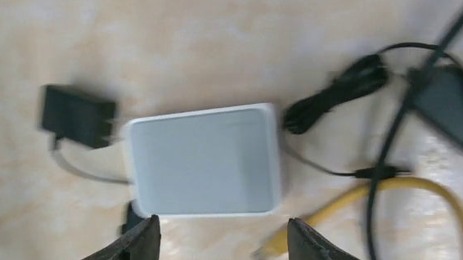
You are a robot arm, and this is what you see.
The remaining forward travel before the fingers are even with the yellow plug @ [268, 248] is 4.3 cm.
The axial distance from the jaws to the small white flat box @ [204, 159] is 7.6 cm.
Measured sideways from the fingers, the position of the small white flat box @ [204, 159] is 1.4 cm to the left.
